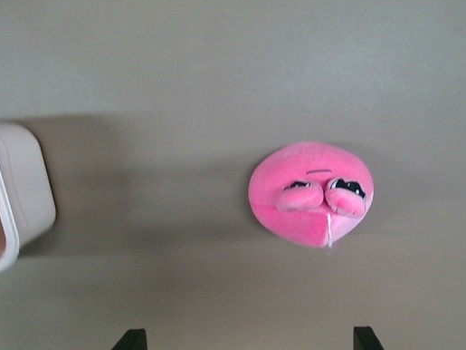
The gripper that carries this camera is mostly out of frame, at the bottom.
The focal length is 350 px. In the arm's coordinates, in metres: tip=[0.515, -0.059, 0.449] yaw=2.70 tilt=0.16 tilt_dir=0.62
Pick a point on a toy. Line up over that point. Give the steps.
Toy: pixel (310, 194)
Going straight down, the gripper lands at: (281, 196)
Offset right in the picture ≈ 0.035 m
Offset up in the picture ≈ 0.007 m
Picture right, in the arm's axes = (cos(yaw), sin(yaw)) = (cos(2.70), sin(2.70)) = (-0.904, 0.427)
Picture up, in the arm's axes = (-sin(yaw), cos(yaw)) = (-0.427, -0.904)
Move = offset right × picture right + offset up × picture up = 0.035 × (-0.904, 0.427) + 0.007 × (-0.427, -0.904) = (-0.035, 0.009) m
Goal = tip + move = (0.515, -0.059) + (-0.035, 0.009) = (0.480, -0.050) m
Distance to move = √((-0.035)² + 0.009²) = 0.036 m
Lined up to begin with (within 0.02 m)? 0.036 ≥ 0.02, so no
